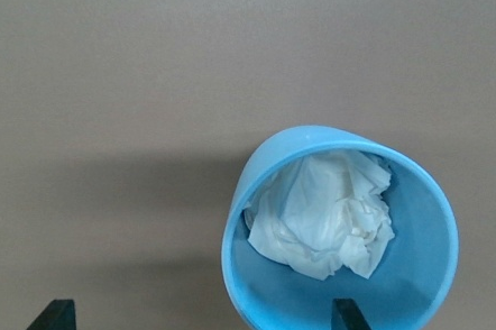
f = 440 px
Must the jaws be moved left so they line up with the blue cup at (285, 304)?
no
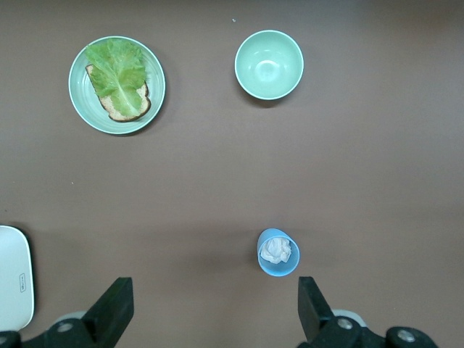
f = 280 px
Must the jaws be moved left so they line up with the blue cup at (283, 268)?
no
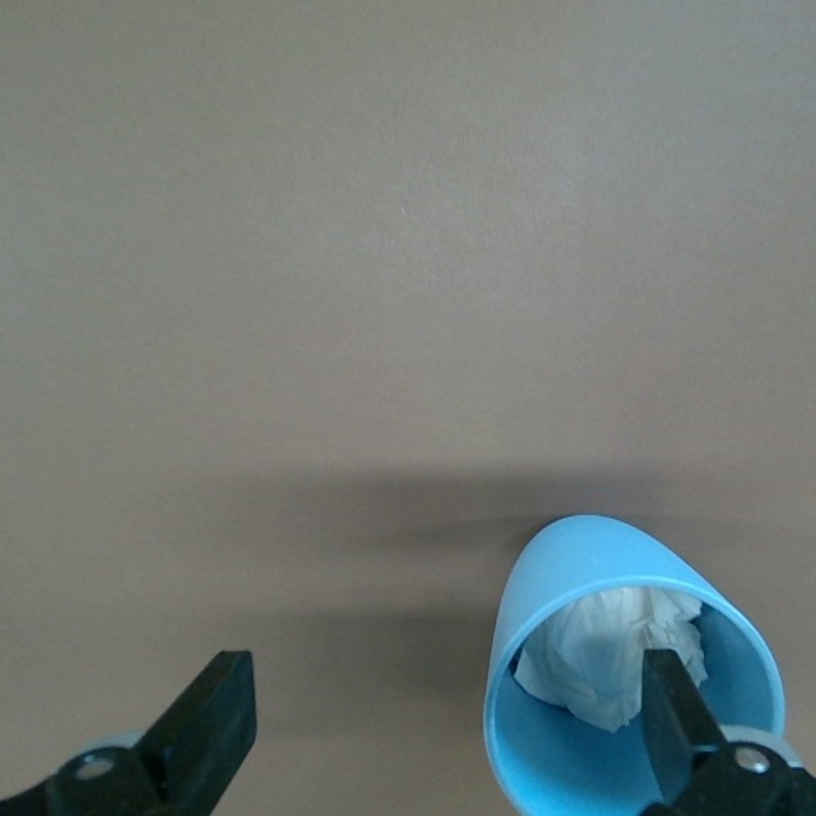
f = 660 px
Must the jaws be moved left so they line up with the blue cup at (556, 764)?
no
